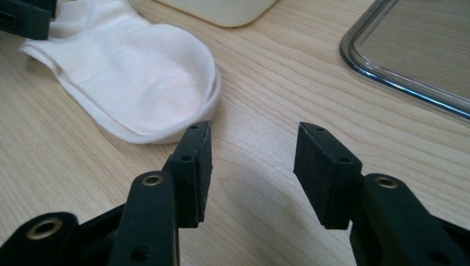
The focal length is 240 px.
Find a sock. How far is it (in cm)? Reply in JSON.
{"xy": [132, 67], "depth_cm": 17.0}
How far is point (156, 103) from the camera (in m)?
0.151
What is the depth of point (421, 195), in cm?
11.3
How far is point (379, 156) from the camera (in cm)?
12.6
